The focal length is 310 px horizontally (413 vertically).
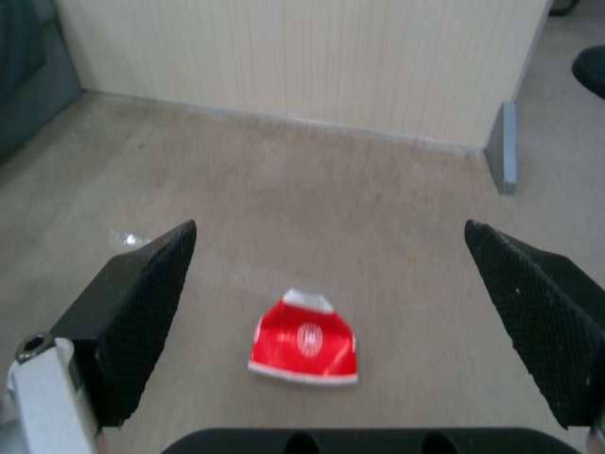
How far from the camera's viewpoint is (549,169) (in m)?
0.768

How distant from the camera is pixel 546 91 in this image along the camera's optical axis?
3.396ft

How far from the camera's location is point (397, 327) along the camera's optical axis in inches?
19.97

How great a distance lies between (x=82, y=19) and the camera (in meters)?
0.860

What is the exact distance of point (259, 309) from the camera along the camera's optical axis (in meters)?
0.525

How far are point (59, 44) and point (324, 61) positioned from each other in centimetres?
77.8

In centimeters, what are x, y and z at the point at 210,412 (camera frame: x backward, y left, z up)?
(-42.8, 13.3, -19.5)

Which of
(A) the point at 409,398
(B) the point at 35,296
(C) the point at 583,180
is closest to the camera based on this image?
(A) the point at 409,398

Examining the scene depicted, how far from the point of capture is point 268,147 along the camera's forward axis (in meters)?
0.816

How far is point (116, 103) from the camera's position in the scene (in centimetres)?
94.9

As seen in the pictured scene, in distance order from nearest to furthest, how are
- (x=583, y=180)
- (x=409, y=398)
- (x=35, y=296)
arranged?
1. (x=409, y=398)
2. (x=35, y=296)
3. (x=583, y=180)

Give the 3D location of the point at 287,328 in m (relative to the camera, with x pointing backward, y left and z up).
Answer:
(-0.497, 0.029, -0.123)

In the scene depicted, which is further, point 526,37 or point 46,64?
point 46,64

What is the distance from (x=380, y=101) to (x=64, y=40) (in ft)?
3.058

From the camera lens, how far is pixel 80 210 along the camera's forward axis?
0.667m

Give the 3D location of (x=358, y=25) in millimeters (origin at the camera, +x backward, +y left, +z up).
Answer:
(-700, -124, 347)

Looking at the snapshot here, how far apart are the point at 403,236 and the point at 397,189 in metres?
0.120

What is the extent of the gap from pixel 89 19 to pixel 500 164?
1.137 m

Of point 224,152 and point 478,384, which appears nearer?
point 478,384

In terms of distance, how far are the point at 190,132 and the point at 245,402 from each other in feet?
2.022

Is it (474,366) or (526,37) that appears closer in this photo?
(474,366)

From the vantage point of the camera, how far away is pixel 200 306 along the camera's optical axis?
527mm

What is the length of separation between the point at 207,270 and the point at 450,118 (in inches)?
25.37
